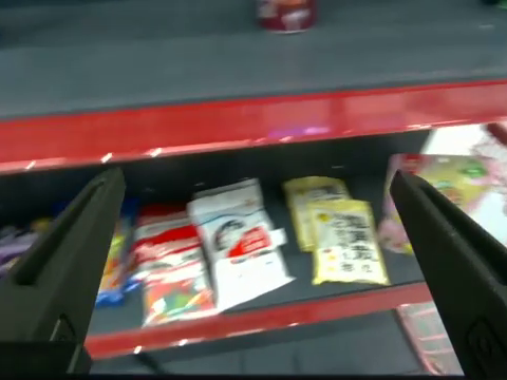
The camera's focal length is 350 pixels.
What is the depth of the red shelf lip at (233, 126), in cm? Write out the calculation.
Physical span ≈ 4.0 cm
Endpoints: (231, 100), (236, 147)
Span in pixels = √((236 - 231)² + (147 - 100)²) = 47 px
Depth = focal length · physical span / span in pixels = 350 · 4.0 / 47 = 29.8 cm
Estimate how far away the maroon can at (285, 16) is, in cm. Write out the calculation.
Physical span ≈ 6.5 cm
Endpoints: (258, 16), (315, 16)
Span in pixels = 315 - 258 = 57 px
Depth = focal length · physical span / span in pixels = 350 · 6.5 / 57 = 39.9 cm
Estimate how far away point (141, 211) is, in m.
0.76
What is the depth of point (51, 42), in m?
0.39
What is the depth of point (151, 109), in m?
0.29
